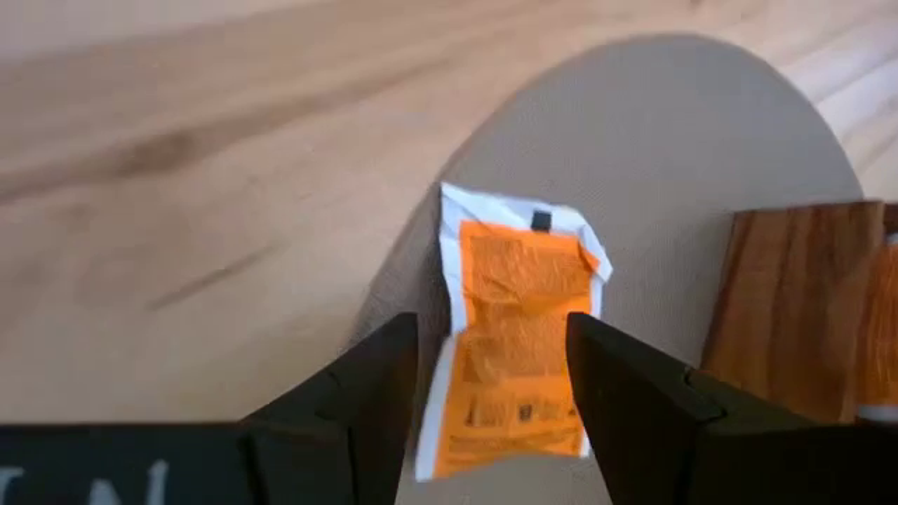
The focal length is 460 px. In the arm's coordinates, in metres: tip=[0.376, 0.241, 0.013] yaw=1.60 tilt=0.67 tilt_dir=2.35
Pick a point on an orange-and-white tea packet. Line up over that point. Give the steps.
Orange-and-white tea packet: at (518, 326)
Going straight down, the gripper lands at: (468, 332)
Error right in the picture ≈ 0.016 m
Error up in the picture ≈ 0.002 m
Picture right, in the arm's axes = (cos(yaw), sin(yaw)) = (cos(1.60), sin(1.60)) = (-0.029, 1.000)
Picture up, in the arm's axes = (-sin(yaw), cos(yaw)) = (-1.000, -0.029)
Move = error right × picture right + error up × picture up = 0.016 × (-0.029, 1.000) + 0.002 × (-1.000, -0.029) = (-0.002, 0.016) m
New position = tip + move = (0.376, 0.241) + (-0.002, 0.016) = (0.374, 0.257) m
Length of the move = √((-0.002)² + 0.016²) = 0.016 m
Lined up to begin with (within 0.02 m)? 0.016 < 0.02, so yes
